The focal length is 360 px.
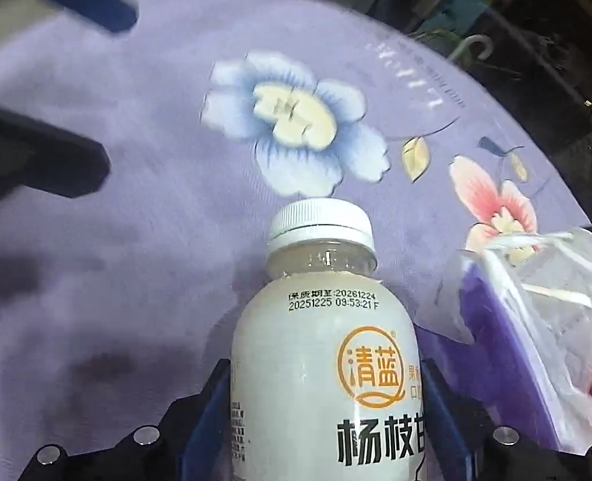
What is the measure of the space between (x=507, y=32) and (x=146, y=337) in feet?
4.96

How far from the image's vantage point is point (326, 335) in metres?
0.10

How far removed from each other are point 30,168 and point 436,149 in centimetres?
30.8

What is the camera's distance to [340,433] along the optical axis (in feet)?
0.27

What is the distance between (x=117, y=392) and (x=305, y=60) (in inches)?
11.35

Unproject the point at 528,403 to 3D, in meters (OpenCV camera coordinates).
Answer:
(0.079, 0.055, 0.095)

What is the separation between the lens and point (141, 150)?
18.6cm

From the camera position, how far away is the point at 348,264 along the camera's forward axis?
127mm

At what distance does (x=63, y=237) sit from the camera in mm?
146

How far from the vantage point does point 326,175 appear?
22.9 centimetres

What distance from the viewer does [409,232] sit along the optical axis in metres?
0.23

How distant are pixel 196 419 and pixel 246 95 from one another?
21.5cm

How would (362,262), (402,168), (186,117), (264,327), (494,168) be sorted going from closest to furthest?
(264,327) < (362,262) < (186,117) < (402,168) < (494,168)

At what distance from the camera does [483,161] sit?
333 mm

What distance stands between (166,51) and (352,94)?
15.9 cm

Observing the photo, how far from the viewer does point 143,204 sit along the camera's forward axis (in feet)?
0.56

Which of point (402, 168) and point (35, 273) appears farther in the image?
point (402, 168)

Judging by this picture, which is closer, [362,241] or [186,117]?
[362,241]

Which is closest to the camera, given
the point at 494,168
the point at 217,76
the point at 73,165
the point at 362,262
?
the point at 73,165

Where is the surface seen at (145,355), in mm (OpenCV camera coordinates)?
(-65, 47, 137)

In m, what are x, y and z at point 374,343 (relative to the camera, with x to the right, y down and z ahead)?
(0.024, 0.031, 0.104)

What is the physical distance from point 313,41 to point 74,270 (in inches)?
11.74
